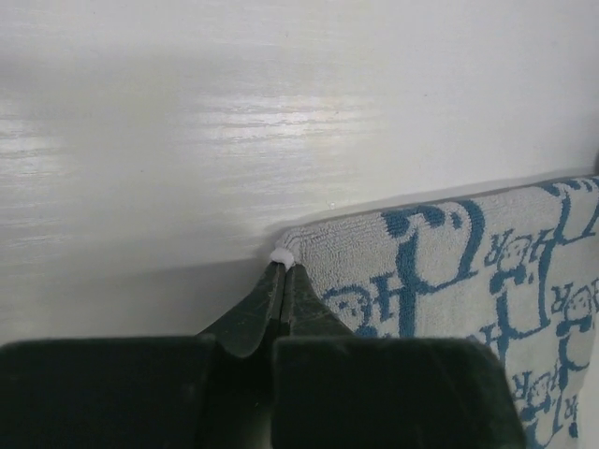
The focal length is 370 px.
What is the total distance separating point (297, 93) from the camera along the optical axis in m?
0.13

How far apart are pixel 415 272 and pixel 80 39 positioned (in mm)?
155

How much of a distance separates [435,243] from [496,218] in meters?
0.04

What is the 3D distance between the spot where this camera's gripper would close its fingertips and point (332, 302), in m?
0.02

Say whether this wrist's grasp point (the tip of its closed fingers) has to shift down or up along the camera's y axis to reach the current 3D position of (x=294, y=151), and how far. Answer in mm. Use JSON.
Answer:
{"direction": "up", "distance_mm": 46}

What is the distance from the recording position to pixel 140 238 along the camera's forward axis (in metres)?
0.12

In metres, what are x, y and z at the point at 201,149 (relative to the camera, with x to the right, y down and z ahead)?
(-0.034, -0.027, 0.123)

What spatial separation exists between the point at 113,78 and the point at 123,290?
2.63 inches

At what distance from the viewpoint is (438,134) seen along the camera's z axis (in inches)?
6.65

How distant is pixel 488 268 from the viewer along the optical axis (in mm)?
198

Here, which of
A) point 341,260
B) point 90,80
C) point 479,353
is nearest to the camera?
point 479,353

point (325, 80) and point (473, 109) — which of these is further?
point (473, 109)

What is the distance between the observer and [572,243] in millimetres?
228

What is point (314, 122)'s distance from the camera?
0.457 feet

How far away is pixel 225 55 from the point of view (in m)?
0.12

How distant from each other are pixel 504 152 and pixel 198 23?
6.37 inches

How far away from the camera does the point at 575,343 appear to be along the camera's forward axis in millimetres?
259

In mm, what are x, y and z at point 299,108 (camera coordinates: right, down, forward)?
(-1, -45, 136)

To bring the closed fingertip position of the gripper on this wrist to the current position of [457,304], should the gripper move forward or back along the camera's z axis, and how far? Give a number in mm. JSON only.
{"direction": "forward", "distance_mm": 43}

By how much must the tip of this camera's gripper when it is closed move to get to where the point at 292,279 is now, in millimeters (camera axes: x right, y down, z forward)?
(3, 0, -30)

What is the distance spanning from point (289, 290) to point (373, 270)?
2.50 inches

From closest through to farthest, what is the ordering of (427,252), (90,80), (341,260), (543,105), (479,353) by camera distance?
1. (479,353)
2. (90,80)
3. (341,260)
4. (427,252)
5. (543,105)

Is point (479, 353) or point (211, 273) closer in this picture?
point (479, 353)

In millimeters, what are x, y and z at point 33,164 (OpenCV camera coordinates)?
(-77, -19, 103)

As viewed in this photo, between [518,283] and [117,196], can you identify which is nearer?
[117,196]

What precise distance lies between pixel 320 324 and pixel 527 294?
0.625ft

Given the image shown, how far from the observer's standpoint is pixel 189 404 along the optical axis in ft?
0.11
